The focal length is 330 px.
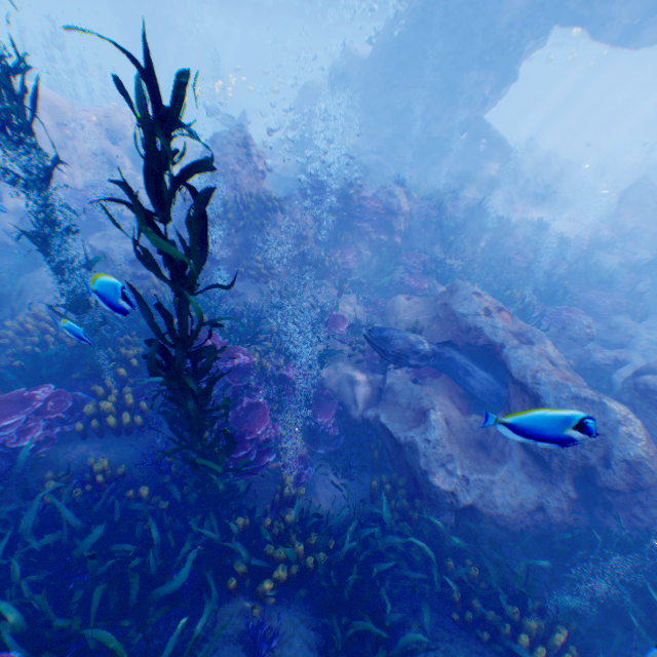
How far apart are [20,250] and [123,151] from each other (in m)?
6.89

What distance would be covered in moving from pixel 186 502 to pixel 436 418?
4.90 m

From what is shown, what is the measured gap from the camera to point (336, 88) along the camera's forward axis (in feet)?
81.3

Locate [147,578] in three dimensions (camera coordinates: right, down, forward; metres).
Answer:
(-2.66, 3.67, 4.82)

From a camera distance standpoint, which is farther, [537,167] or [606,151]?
[606,151]

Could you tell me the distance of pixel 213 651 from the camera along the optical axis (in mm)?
4109

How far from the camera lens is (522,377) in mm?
6805

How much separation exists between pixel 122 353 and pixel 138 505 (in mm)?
3341

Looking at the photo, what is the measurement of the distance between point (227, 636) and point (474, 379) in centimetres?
681

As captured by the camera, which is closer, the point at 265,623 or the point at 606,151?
the point at 265,623

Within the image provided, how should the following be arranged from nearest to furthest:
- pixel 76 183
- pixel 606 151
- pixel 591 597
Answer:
pixel 591 597 < pixel 76 183 < pixel 606 151

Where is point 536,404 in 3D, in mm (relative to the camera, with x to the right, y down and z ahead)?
(4061, 1494, 6418)

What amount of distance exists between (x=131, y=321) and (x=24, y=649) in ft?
20.4

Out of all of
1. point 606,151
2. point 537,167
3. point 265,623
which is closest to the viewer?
point 265,623

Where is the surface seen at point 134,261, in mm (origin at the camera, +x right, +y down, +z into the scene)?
(-5868, -2039, 9961)

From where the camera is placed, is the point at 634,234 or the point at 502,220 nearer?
the point at 502,220

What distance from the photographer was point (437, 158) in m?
22.3

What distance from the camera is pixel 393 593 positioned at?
4.91m

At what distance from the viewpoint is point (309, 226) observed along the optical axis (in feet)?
36.9

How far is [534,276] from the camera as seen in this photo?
13.8 meters

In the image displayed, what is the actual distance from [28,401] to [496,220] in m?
18.0

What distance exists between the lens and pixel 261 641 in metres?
4.13

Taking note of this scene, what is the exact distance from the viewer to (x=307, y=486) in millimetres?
6840
